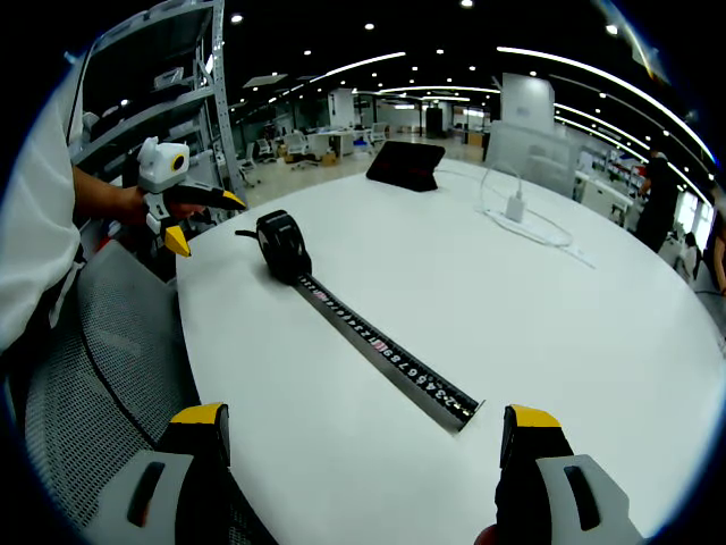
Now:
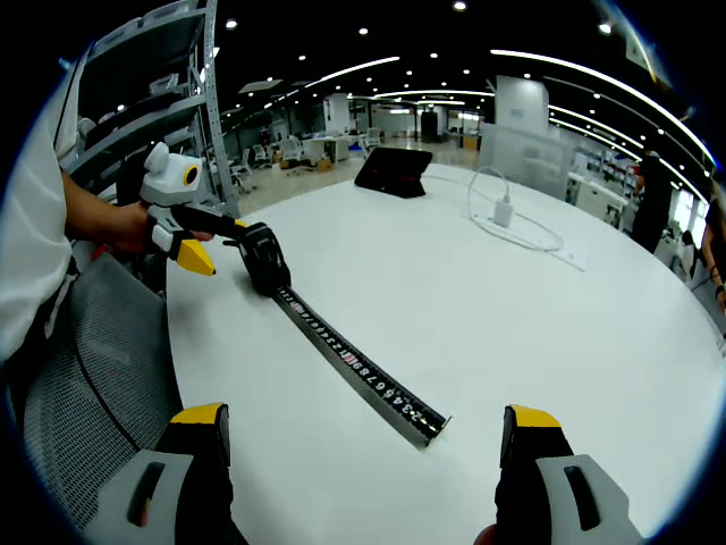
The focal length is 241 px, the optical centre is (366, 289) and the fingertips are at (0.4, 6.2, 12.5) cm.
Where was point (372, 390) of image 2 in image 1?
[405, 376]
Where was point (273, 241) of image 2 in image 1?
[295, 228]
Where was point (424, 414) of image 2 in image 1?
[457, 399]
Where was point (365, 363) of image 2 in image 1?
[396, 350]
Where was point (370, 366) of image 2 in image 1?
[401, 353]
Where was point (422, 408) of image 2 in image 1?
[455, 393]
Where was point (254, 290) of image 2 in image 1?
[272, 277]
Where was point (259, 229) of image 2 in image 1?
[280, 217]
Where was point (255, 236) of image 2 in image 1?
[277, 223]
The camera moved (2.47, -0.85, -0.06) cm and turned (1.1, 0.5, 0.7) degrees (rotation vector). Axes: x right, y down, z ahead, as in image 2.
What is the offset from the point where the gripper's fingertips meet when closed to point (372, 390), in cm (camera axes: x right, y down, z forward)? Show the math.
Match in image 1: (405, 376)
Lens distortion: small
Corrected for the turn = (405, 376) rotated by (-1.1, -0.5, -0.7) degrees = (404, 381)
Parallax in x = 404 - 372 = 32 px
Pixels from centre = 404 - 366 = 38 px
Depth = (focal length * move right - pixels from centre * move ahead) / parallax = (241 * 2.47 - 38 * (-0.06)) / 32 = (595.27 - (-2.28)) / 32 = 597.55 / 32 = 18.7 cm
Right of the camera: about 0.5 cm
Down from the camera: about 8.3 cm
From the fingertips = (right, down, depth) - fingertips = (0.5, 8.3, 18.7) - (0.4, 6.2, 12.5) = (0.1, 2.1, 6.2) cm
Between the fingers? no
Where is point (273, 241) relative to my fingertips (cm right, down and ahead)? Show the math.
Match in image 1: (295, 228)
Lens distortion: too large to triangulate
Estimated depth: about 28.0 cm
Right of the camera: about -11.5 cm
Down from the camera: about -6.0 cm
From the fingertips = (right, down, depth) - fingertips = (-11.5, -6.0, 28.0) - (0.4, 6.2, 12.5) = (-11.9, -12.2, 15.5) cm
Between the fingers? no
